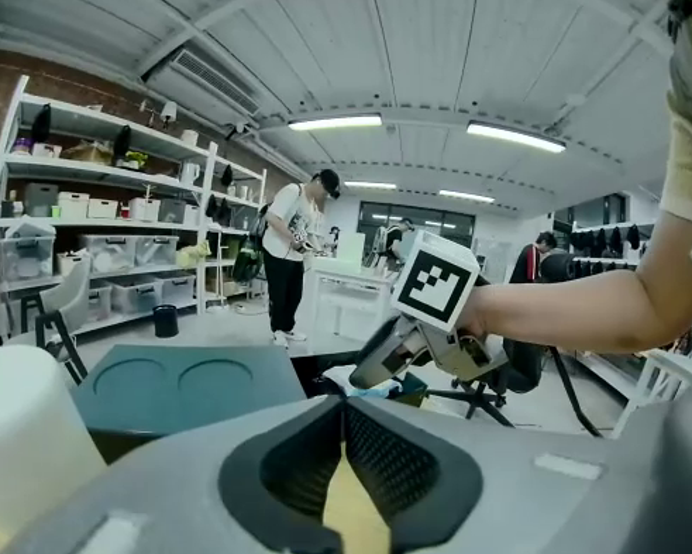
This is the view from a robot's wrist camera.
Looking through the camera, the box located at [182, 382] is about 0.5 ft away.
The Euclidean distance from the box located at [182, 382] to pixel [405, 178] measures 17.0 ft.
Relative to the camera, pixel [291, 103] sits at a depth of 8.3 ft.
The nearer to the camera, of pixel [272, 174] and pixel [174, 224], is pixel [174, 224].
